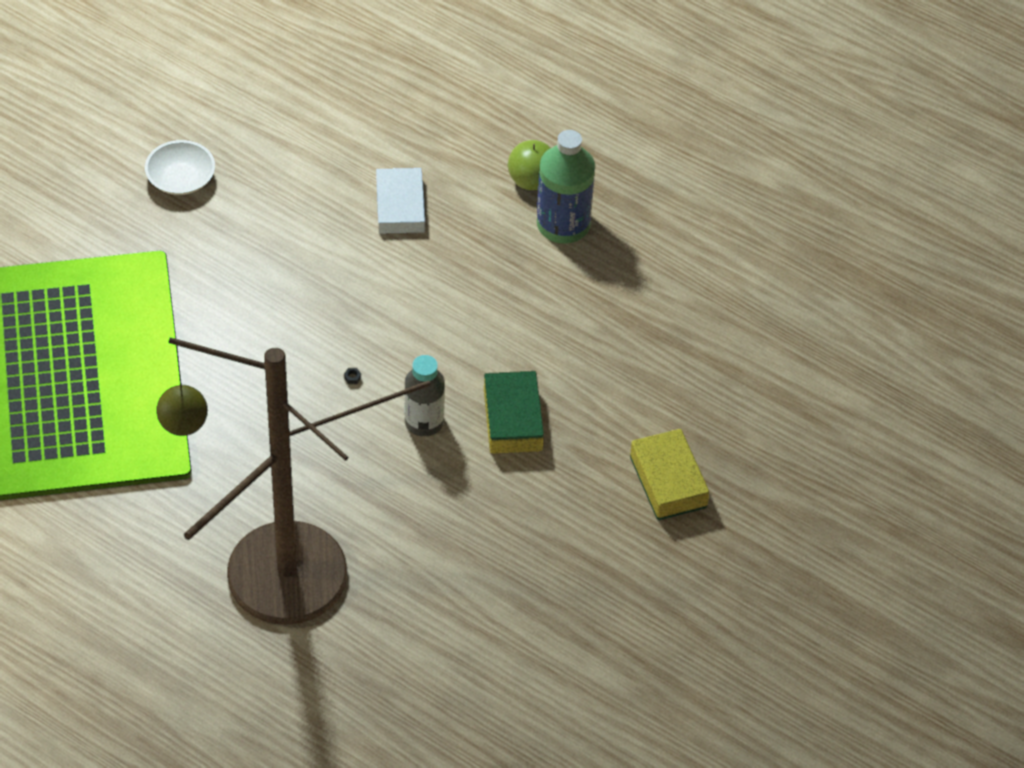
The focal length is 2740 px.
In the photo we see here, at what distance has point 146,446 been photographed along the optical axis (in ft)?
10.82

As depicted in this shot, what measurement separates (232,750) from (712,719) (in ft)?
1.78

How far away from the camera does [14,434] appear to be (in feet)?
10.83

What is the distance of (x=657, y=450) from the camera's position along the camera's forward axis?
3.29 metres

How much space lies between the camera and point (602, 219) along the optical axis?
355.3 cm

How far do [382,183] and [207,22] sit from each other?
392 mm

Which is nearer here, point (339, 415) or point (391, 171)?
point (339, 415)

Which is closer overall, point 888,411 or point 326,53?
point 888,411

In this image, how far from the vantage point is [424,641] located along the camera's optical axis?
10.366ft

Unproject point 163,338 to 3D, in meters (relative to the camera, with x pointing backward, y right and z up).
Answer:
(-3.397, -0.433, 0.056)

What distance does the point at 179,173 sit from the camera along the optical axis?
3.57m

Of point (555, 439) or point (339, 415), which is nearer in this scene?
point (339, 415)

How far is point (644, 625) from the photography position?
318.3 centimetres

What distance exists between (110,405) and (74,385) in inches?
2.14

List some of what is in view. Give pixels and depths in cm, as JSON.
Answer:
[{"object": "bowl", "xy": [180, 167], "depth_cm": 357.7}, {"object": "sponge", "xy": [513, 412], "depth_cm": 331.9}]

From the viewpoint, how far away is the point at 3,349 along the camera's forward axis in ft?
11.08

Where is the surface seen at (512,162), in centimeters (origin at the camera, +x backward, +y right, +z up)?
(-354.7, 0.1, 28.7)

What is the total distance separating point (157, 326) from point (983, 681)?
3.604 feet
